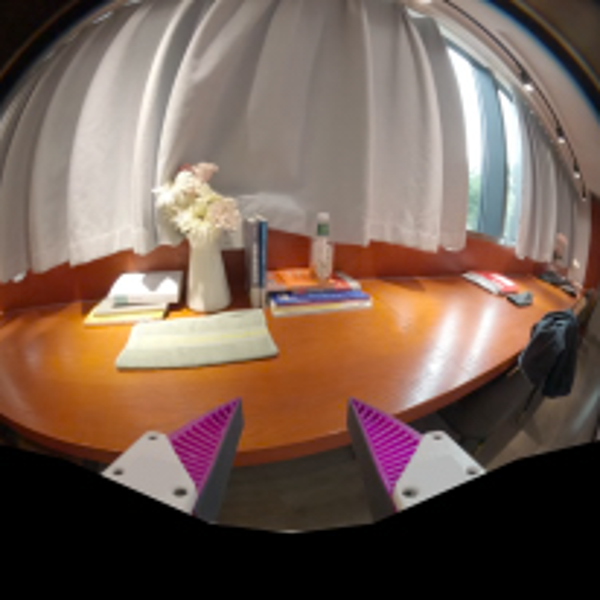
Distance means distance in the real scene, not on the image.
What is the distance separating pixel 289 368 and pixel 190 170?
0.537 metres

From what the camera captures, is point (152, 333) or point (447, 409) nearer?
point (152, 333)

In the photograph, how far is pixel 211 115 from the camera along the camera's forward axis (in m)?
0.573

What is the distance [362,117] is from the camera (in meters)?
0.591

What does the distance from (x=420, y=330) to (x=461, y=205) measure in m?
0.588

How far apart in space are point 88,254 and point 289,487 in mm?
1201

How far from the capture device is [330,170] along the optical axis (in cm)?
71.0

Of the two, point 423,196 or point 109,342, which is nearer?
point 109,342

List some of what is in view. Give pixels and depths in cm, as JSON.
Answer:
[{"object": "wooden desk", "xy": [316, 356], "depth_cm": 51.6}, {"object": "small bottle", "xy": [324, 249], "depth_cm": 71.6}, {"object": "open book", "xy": [135, 292], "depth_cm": 61.4}, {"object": "towel", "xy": [199, 339], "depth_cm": 53.6}]

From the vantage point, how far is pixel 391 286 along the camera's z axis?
2.969ft

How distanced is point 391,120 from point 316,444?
3.196 feet

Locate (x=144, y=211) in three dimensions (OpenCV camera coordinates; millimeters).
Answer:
(-395, -228, 532)

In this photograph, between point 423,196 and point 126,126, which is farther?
point 423,196

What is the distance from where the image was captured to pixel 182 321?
1.953ft

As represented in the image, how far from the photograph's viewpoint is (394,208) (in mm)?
823

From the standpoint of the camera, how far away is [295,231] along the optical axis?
803 mm

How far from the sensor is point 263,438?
326 mm

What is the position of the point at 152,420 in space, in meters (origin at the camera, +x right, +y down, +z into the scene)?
(-0.233, 0.193, 0.323)
